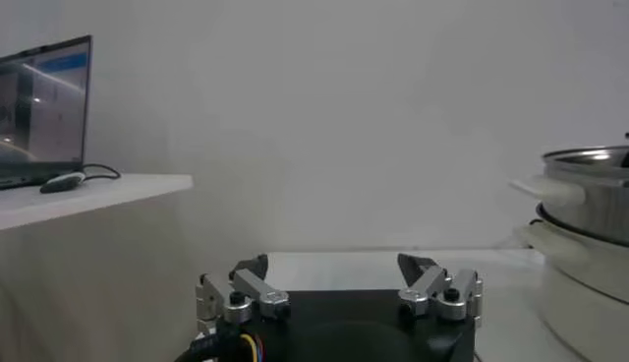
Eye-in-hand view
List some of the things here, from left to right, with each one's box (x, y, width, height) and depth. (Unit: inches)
1. black laptop: [0, 36, 91, 152]; 25.6 in
2. computer mouse: [40, 172, 46, 22]; 17.2 in
3. white steamer pot: [514, 222, 115, 80]; 12.4 in
4. white steamer pot: [539, 265, 90, 97]; 12.9 in

